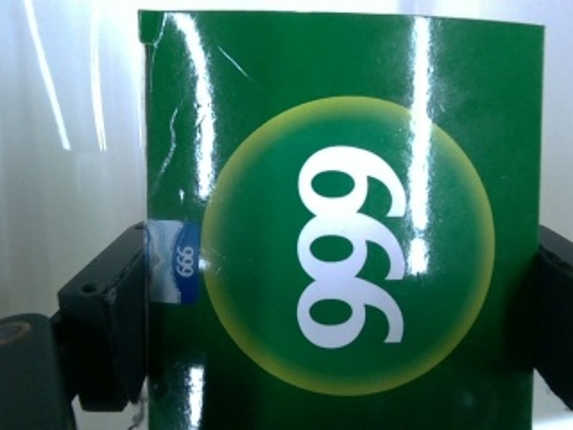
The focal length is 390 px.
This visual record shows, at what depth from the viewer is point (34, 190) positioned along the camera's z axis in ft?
0.62

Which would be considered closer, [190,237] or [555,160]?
[190,237]

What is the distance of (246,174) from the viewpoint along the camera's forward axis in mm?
76

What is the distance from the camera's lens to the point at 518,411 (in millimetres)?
80

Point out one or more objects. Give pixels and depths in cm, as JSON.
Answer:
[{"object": "glossy green box", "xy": [342, 206], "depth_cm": 7.6}]

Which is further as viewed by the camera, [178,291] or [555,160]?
[555,160]

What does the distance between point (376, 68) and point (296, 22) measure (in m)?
0.02

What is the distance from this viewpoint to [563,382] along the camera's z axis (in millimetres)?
73

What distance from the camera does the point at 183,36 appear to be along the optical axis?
0.242 feet

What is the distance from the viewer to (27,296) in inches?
7.54

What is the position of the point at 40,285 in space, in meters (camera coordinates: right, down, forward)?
(-0.119, 0.034, 0.192)

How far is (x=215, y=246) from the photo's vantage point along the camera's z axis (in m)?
0.08

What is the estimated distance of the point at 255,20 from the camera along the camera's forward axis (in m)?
0.07

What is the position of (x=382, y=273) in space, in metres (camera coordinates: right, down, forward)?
(0.019, 0.012, 0.077)

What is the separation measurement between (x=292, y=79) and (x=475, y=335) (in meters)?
0.06

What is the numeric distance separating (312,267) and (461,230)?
0.101 ft

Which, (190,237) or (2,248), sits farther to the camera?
(2,248)

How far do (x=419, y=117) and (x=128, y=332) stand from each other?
0.07m
